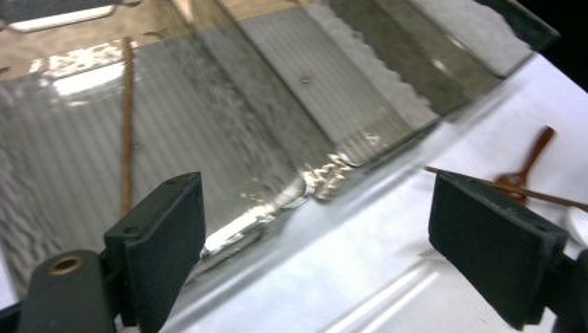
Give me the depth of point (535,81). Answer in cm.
43.5 centimeters
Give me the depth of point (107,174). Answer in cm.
24.2 centimeters
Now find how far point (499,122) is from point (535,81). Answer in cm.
13.0 centimeters
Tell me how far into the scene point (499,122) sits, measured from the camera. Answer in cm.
37.7 centimeters
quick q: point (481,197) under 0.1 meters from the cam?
Yes
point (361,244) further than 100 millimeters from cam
Yes
